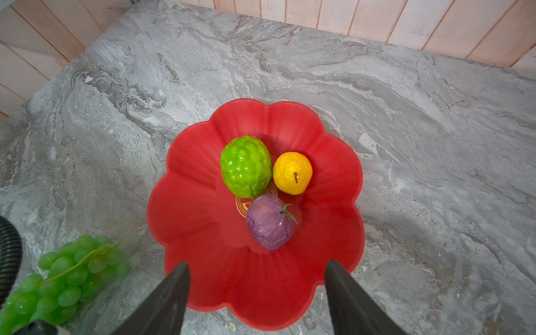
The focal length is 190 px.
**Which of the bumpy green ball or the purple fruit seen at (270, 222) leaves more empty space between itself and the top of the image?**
The purple fruit

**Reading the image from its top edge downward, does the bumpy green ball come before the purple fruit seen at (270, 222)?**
Yes

